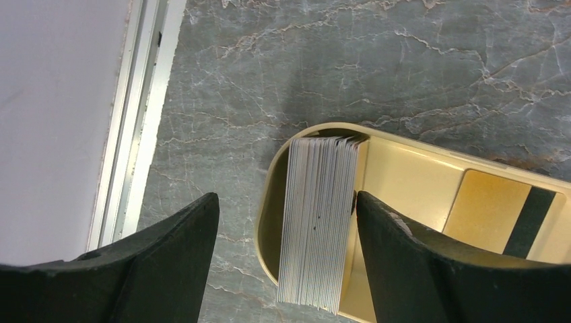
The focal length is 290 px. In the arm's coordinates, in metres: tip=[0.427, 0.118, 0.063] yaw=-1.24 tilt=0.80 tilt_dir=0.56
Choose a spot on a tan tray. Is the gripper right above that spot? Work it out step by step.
Tan tray: at (445, 186)
Going straight down, the gripper lands at: (286, 198)
Gap right in the picture ≈ 0.087 m
Gap up in the picture ≈ 0.001 m
Picture right, in the arm's axes = (cos(yaw), sin(yaw)) = (cos(-1.24), sin(-1.24)) = (0.325, -0.946)
Picture up, in the arm's axes = (-sin(yaw), cos(yaw)) = (0.946, 0.325)
Move = gap right × picture right + gap up × picture up = 0.087 × (0.325, -0.946) + 0.001 × (0.946, 0.325) = (0.029, -0.082) m
New position = tip + move = (0.427, 0.118) + (0.029, -0.082) = (0.456, 0.036) m
Distance to move = √(0.029² + (-0.082)²) = 0.087 m
Lined up (within 0.02 m)? 0.087 ≥ 0.02, so no
